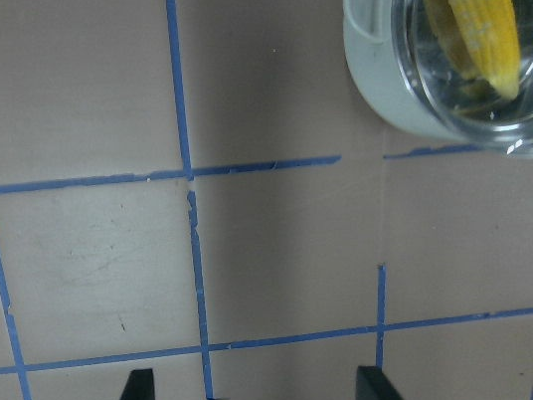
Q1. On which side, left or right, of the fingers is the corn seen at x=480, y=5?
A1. right

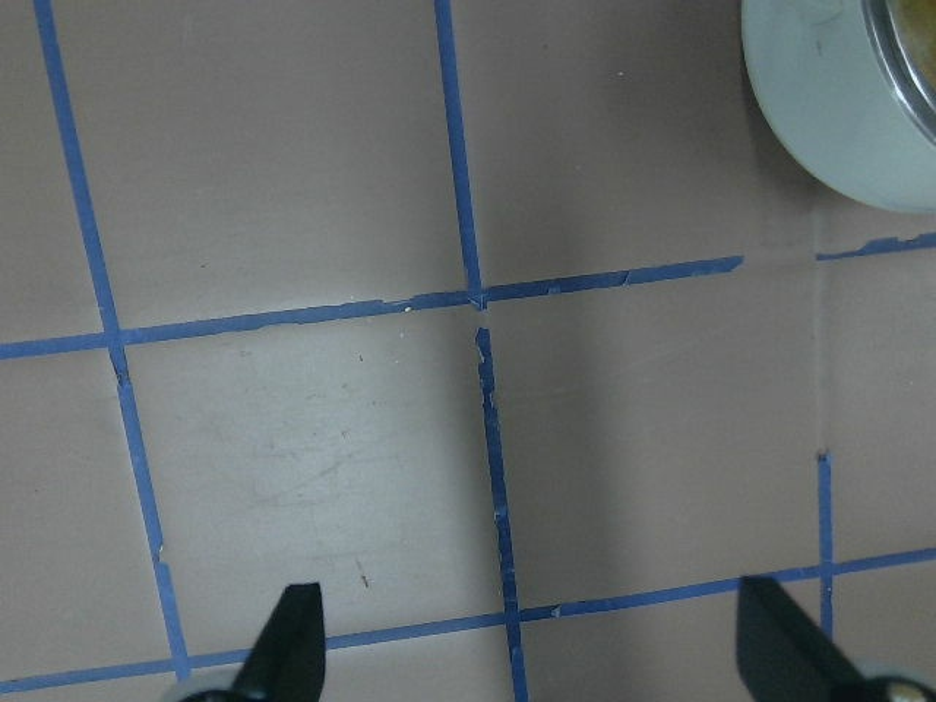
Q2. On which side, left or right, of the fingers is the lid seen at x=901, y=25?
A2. right

